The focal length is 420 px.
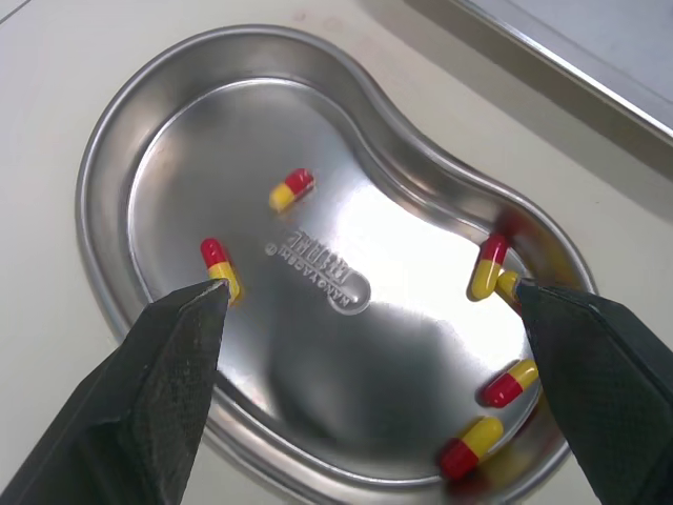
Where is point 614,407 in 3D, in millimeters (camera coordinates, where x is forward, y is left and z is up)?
(68, -45, -25)

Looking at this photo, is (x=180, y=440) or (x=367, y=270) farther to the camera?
(x=367, y=270)

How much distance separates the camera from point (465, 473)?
126 millimetres

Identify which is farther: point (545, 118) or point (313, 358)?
point (545, 118)

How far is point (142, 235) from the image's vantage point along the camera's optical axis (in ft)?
0.499

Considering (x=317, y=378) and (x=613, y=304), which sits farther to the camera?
(x=317, y=378)

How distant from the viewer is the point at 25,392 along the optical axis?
0.141 metres

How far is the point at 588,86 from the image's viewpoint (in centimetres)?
13.8

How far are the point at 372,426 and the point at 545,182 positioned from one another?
110 millimetres

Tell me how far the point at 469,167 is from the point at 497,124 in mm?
44

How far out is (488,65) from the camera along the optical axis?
0.170 meters

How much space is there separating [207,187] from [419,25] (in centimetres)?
11.3

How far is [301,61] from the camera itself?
154 millimetres

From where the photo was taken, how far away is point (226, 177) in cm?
15.7

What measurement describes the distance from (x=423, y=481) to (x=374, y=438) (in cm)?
1.9

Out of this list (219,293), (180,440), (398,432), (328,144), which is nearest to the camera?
(180,440)

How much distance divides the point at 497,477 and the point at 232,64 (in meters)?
0.167

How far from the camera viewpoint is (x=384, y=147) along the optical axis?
0.150m

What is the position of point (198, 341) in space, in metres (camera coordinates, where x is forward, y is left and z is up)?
(0.080, 0.027, -0.017)

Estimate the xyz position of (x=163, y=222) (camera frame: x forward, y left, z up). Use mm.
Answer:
(153, 65, 12)

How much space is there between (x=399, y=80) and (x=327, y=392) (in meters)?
0.125

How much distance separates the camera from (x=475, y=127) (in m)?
0.164

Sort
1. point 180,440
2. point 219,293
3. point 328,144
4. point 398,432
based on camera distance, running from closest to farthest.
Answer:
point 180,440
point 219,293
point 398,432
point 328,144
